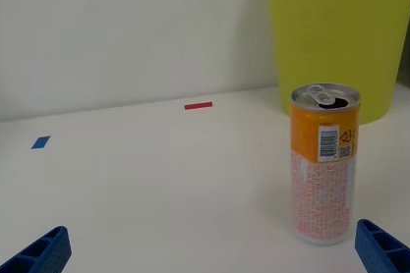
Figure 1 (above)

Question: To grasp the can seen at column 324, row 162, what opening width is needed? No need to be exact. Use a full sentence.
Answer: The can seen at column 324, row 162 has a width of 5 centimetres.

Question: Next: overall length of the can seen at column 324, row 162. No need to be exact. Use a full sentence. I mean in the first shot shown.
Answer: The longest measurement of the can seen at column 324, row 162 is around 14 centimetres.

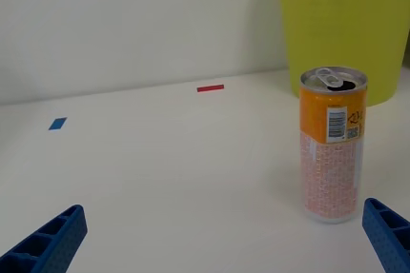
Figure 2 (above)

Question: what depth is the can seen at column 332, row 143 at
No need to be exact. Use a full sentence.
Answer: In camera coordinates, the can seen at column 332, row 143 has a depth of 30 centimetres.

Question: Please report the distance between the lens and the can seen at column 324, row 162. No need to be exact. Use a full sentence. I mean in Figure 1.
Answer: From where the picture was taken, the can seen at column 324, row 162 is about 30 centimetres away.

